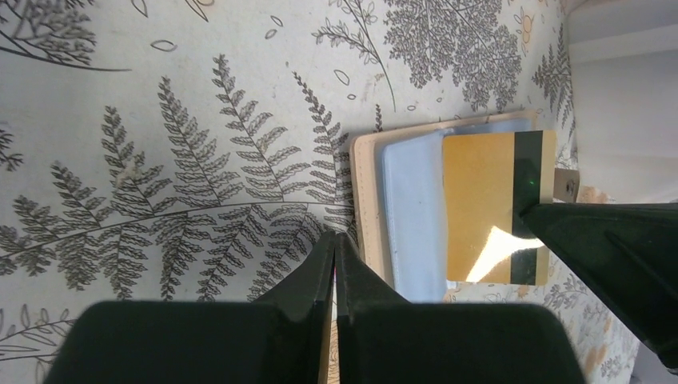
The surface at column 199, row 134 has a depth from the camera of 0.11 m.
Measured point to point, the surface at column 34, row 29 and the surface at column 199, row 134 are 0.05 m apart.
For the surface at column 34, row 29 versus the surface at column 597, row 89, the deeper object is the surface at column 597, row 89.
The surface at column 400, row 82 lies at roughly 0.16 m from the camera.
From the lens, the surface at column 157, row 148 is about 0.11 m away.
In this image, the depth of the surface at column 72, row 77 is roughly 0.09 m.
